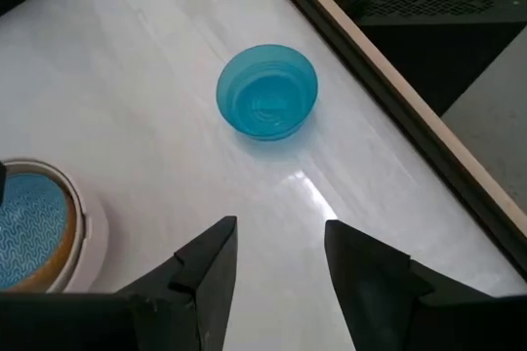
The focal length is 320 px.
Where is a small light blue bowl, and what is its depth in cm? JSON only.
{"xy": [266, 89], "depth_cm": 41.1}
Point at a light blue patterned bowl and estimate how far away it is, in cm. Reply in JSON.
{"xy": [20, 232], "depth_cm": 31.8}
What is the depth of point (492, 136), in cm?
116.6
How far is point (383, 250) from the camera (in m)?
0.078
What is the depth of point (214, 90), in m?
0.459
